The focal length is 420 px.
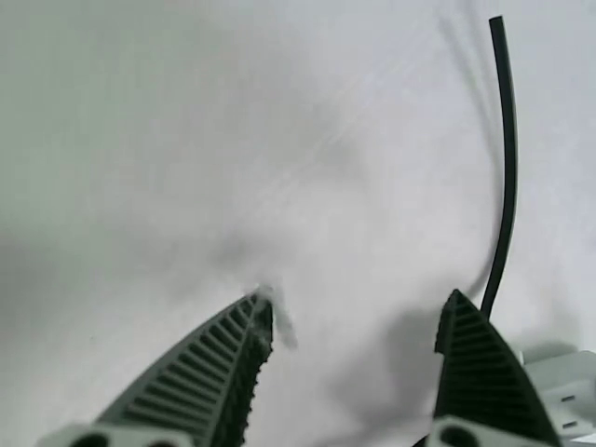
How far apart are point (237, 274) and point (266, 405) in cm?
5.1

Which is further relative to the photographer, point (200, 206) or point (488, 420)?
point (200, 206)

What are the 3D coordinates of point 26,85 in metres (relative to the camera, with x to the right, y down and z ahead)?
(-0.077, -0.039, 0.124)

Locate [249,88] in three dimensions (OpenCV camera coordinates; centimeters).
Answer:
(-1.3, -4.3, 14.1)

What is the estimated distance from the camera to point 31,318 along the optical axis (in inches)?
5.21

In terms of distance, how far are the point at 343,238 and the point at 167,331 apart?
0.07 m

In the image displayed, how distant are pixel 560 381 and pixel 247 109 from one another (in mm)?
158

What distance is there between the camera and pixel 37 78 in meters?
0.12

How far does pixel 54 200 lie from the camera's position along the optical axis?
0.427 ft

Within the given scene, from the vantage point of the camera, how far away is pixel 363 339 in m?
0.16

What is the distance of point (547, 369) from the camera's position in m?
0.17

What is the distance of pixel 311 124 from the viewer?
148mm

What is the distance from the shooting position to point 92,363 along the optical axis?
0.14 meters

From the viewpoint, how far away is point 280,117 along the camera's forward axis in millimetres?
145

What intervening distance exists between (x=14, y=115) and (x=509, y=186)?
0.578 ft

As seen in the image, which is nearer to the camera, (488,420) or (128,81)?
(488,420)

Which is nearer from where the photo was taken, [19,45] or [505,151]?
[19,45]
